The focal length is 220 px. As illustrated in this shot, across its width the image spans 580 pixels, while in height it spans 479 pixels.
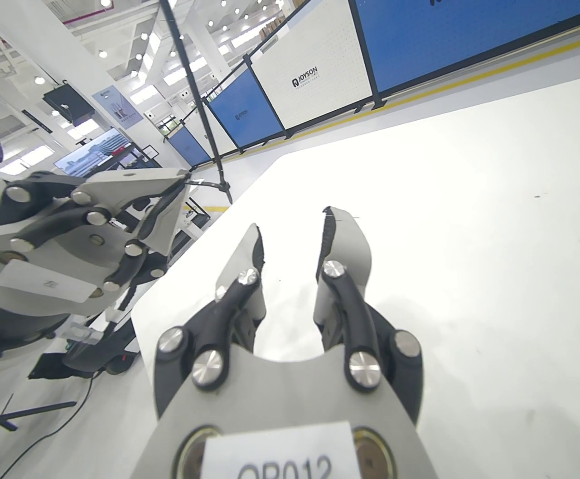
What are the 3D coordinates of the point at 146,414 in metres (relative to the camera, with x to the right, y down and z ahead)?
(-0.758, 0.951, 1.018)

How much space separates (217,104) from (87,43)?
2991 millimetres

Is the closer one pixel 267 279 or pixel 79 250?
pixel 79 250

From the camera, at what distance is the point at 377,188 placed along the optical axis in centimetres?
31.4

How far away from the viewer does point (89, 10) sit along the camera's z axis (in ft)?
11.39

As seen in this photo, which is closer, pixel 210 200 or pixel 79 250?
pixel 79 250

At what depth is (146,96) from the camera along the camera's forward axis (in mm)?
4527

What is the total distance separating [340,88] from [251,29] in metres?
4.41

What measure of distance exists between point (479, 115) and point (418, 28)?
195.3cm

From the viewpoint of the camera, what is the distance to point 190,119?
365.7 centimetres

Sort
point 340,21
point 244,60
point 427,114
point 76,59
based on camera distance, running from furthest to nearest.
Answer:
point 76,59
point 244,60
point 340,21
point 427,114

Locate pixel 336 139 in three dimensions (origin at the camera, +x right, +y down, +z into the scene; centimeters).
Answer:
(43.0, -89.0, 206.9)

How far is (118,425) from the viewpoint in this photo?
3.500ft

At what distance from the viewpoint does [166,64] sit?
4615 millimetres

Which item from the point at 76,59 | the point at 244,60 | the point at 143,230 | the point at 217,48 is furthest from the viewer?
the point at 217,48

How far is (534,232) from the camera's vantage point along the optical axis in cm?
17.3

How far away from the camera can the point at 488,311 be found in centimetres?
15.3

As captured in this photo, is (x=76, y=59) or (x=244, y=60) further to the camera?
(x=76, y=59)

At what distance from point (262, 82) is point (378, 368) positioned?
10.396ft

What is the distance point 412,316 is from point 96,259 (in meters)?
0.23

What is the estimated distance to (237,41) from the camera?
15.643 feet

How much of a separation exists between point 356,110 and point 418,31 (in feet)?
2.42

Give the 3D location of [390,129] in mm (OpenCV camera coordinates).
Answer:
(199, -204, 421)
